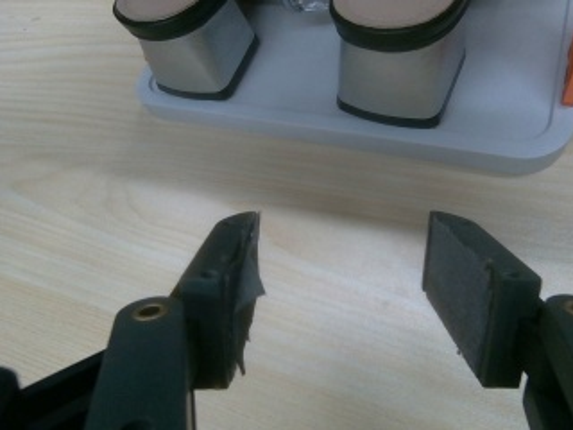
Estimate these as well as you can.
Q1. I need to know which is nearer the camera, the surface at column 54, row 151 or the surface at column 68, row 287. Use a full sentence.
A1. In this photo, of the surface at column 54, row 151 and the surface at column 68, row 287, the one closer to the camera is the surface at column 68, row 287.

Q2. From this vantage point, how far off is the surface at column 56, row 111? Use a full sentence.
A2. In this image, the depth of the surface at column 56, row 111 is roughly 27.6cm.

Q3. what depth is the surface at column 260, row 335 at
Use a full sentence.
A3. Relative to the camera, the surface at column 260, row 335 sits at a depth of 16.6cm.

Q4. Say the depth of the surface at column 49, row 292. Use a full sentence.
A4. The distance from the camera to the surface at column 49, row 292 is 20.9cm.

